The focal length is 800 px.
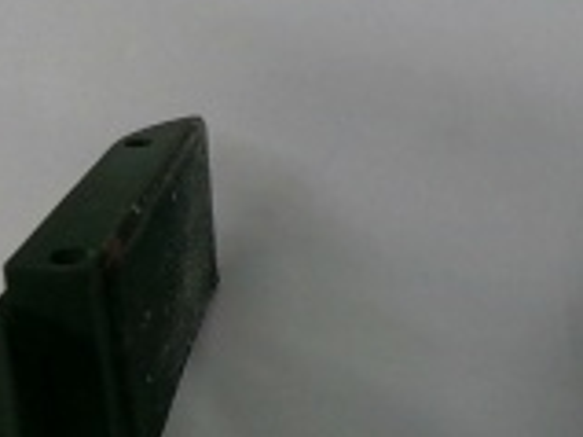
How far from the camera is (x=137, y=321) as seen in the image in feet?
0.238

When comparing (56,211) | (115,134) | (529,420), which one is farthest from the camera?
(115,134)

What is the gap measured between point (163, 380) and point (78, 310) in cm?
1.6

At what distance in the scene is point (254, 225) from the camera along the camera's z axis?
0.111 metres

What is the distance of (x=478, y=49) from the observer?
119 mm

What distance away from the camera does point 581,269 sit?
0.342 feet

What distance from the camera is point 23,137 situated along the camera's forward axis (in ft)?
0.395

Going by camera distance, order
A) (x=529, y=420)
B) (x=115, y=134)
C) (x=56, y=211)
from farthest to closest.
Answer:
(x=115, y=134)
(x=529, y=420)
(x=56, y=211)

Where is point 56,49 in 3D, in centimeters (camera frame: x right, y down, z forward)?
(-3.6, -2.6, 12.6)

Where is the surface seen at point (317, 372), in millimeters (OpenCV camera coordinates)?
(4, 19, 103)

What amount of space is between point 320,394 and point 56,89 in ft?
0.199

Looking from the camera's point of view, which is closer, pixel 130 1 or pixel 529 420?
pixel 529 420

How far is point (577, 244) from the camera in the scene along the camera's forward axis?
0.106 m

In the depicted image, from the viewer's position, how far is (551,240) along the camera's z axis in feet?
0.349

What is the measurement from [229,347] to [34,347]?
39mm

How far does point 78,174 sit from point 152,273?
0.150ft

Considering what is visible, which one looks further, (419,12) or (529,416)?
(419,12)

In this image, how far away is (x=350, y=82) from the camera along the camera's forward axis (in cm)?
11.9

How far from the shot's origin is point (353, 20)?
12.4 centimetres

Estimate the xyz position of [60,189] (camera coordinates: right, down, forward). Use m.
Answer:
(-0.032, -0.004, 0.116)

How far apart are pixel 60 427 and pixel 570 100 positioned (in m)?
0.082

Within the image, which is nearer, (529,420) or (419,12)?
(529,420)
